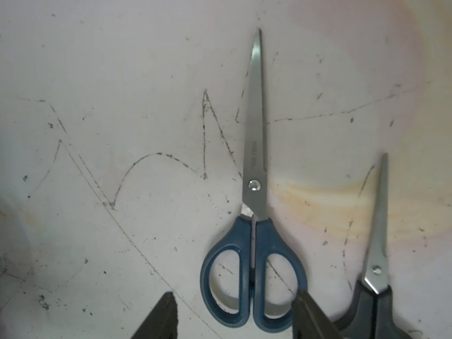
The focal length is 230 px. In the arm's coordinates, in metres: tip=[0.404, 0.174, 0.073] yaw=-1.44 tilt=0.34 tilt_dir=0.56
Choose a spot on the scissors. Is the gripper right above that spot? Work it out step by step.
Scissors: pixel (236, 241)
Spot straight below the gripper: (245, 247)
Error right in the picture ≈ -0.006 m
Error up in the picture ≈ 0.004 m
Picture right, in the arm's axes = (cos(yaw), sin(yaw)) = (cos(-1.44), sin(-1.44)) = (0.130, -0.991)
Picture up, in the arm's axes = (-sin(yaw), cos(yaw)) = (0.991, 0.130)
Move = error right × picture right + error up × picture up = -0.006 × (0.130, -0.991) + 0.004 × (0.991, 0.130) = (0.003, 0.006) m
New position = tip + move = (0.404, 0.174) + (0.003, 0.006) = (0.407, 0.180) m
Distance to move = √(0.003² + 0.006²) = 0.007 m
Lined up (within 0.02 m)? 0.007 < 0.02, so yes
